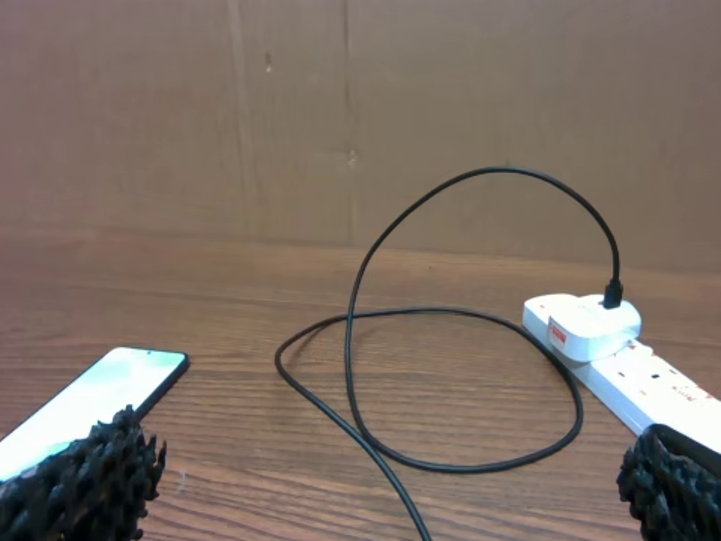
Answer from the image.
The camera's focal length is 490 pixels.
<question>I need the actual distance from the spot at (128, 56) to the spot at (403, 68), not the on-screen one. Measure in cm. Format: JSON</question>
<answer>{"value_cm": 34.7}</answer>
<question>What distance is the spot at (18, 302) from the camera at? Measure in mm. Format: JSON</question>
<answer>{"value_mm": 554}</answer>
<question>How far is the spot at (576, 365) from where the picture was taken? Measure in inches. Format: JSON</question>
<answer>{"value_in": 15.0}</answer>
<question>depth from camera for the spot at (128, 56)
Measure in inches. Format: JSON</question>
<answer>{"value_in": 24.7}</answer>
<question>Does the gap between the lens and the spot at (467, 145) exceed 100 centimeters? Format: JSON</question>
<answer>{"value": false}</answer>
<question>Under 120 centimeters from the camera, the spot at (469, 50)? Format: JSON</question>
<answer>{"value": true}</answer>
